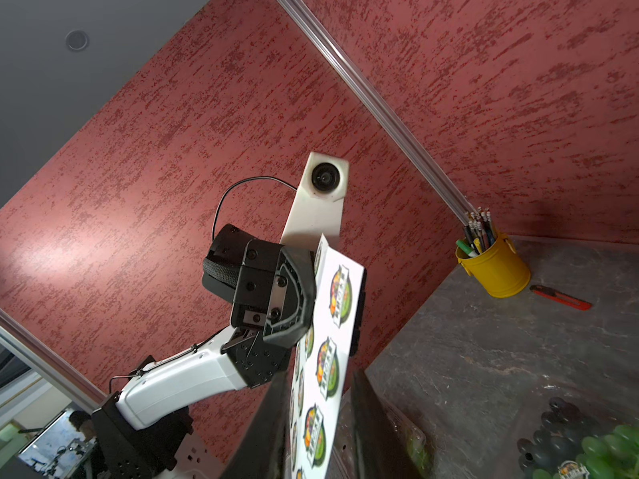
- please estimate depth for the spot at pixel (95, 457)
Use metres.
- 0.339 meters.
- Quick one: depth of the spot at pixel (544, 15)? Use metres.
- 0.334 meters.
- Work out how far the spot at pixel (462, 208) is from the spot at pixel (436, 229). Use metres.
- 0.088 meters.
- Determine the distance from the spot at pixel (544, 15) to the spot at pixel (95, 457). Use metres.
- 0.763 meters.
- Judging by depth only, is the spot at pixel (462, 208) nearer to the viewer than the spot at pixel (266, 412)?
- No.
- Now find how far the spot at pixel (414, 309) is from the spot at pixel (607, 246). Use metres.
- 0.435 meters.
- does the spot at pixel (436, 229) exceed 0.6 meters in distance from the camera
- Yes.
